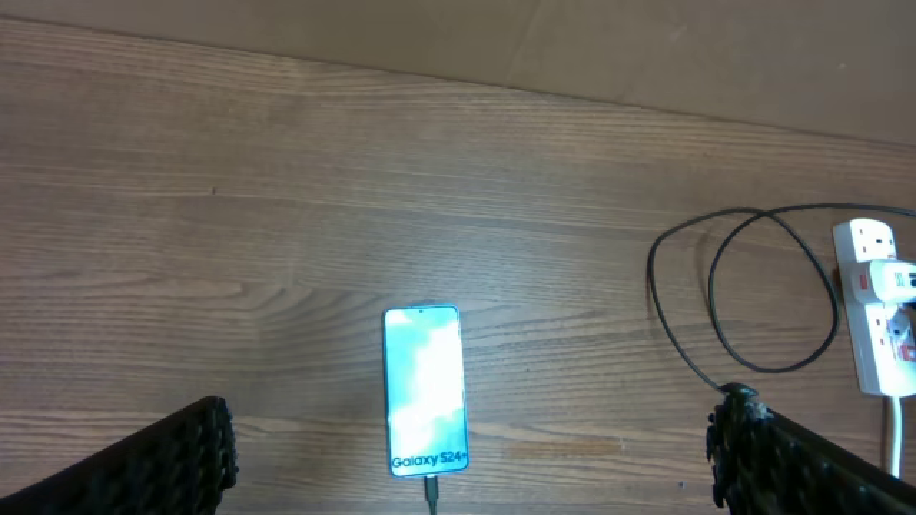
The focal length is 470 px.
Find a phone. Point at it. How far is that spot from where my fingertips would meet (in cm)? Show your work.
Where the fingertips would meet: pixel (455, 423), depth ≈ 9.5 cm
Phone: pixel (424, 366), depth ≈ 45.7 cm
Ahead = object depth − fingertip depth = 45.7 − 9.5 = 36.2 cm
Right of the fingertips ≈ -3.4 cm
Down from the fingertips ≈ 7.3 cm
Straight-line distance = √(ahead² + right² + down²) = √(36.2² + (-3.4)² + 7.3²) = 37.1 cm
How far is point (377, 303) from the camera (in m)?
0.47
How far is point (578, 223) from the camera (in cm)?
52.8
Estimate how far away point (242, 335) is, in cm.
44.3
